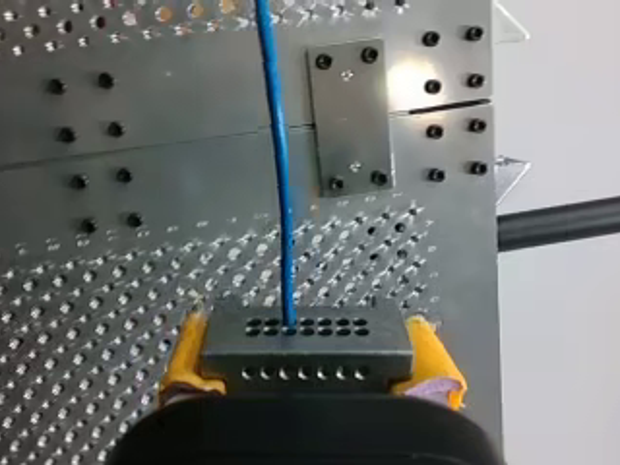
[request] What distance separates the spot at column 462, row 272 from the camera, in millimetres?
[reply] 436
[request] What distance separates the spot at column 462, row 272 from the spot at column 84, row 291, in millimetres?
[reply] 273
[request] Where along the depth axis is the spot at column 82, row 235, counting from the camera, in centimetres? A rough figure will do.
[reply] 39
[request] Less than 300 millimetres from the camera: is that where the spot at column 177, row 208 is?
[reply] no
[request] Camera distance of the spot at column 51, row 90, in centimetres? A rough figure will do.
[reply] 37
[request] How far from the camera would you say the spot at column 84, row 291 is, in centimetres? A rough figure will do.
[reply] 40
